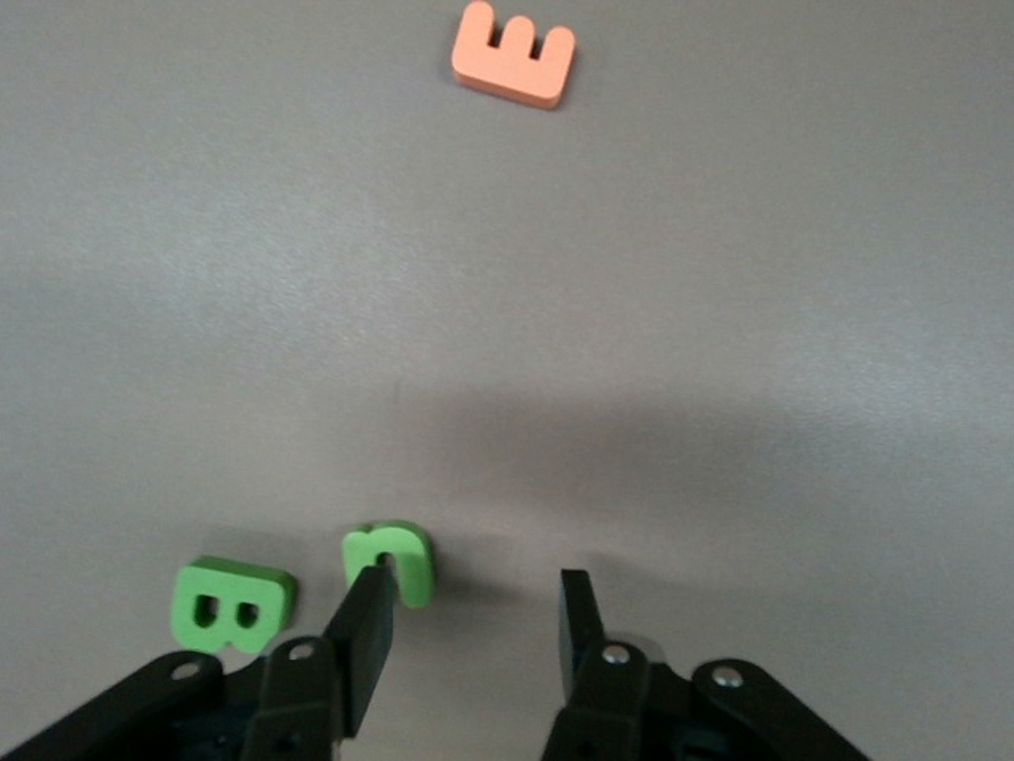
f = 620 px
(1) Facing the camera, which way do I nudge the orange letter located at column 504, row 70 so it gets nearer the small green letter located at column 233, row 603, my left or right?
Solution: Right.
(2) Sweeping the orange letter located at column 504, row 70 closer to the small green letter located at column 233, row 603: fingers go on which side of the orange letter located at column 504, row 70, right or left, in the camera view?
Solution: Right.
